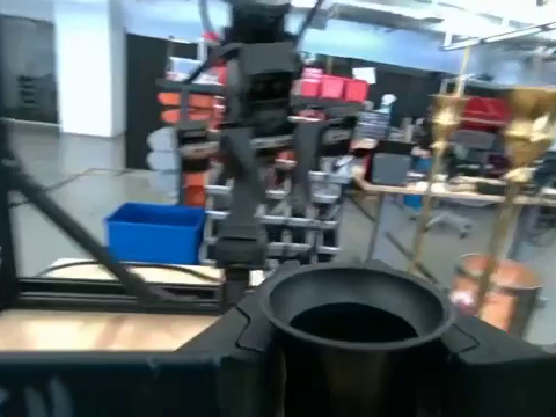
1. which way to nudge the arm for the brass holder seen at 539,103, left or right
Right.
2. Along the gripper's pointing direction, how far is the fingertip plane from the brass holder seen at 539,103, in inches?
3.7 inches.
